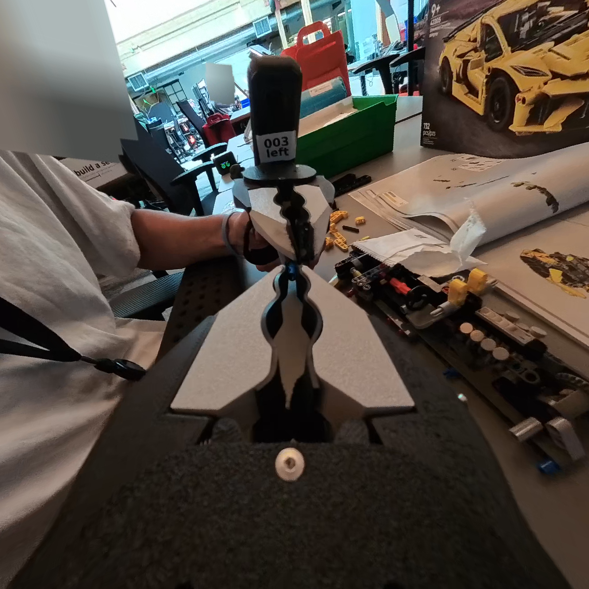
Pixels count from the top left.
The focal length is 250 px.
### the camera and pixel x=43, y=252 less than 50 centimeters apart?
Yes.

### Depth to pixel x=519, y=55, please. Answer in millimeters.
Around 317 millimeters.

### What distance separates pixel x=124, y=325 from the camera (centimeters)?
Around 34.5 centimeters.

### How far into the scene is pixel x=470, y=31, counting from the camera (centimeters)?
Around 35.9 centimeters.

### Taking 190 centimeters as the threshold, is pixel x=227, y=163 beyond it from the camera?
No.

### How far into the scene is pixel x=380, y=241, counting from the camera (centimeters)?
Around 25.8 centimeters.

